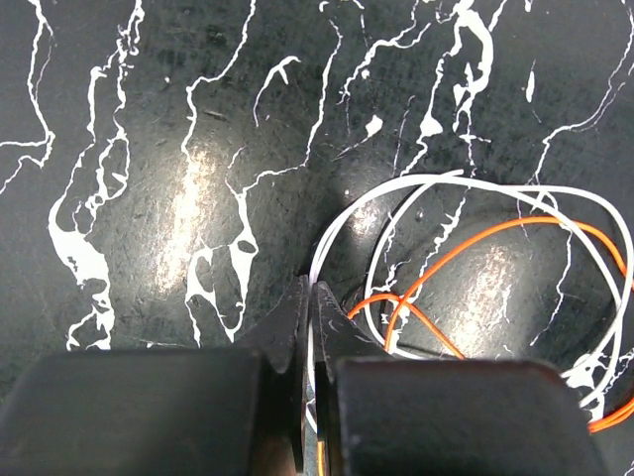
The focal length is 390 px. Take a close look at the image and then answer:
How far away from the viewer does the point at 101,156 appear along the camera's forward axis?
0.140 m

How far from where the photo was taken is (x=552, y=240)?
0.153 m

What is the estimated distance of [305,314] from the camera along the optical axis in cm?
11.1

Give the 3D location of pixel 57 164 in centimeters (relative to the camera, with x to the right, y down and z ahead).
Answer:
(-9.5, -2.8, 14.0)

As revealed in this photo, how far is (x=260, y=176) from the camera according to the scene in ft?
0.471

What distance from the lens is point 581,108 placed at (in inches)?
5.63

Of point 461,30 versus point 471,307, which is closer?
point 461,30

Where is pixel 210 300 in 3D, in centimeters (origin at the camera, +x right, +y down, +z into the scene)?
(-4.3, 2.3, 15.2)

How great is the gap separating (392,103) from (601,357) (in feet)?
0.457

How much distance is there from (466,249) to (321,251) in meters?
0.057

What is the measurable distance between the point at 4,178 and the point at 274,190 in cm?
9.9

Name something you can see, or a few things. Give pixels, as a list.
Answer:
- orange cable [488,232]
- white cable [413,180]

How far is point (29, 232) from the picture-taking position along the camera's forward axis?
0.474ft

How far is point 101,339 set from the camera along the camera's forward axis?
154 mm

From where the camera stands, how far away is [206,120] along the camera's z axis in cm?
13.9

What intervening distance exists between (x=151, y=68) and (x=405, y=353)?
14.5 centimetres
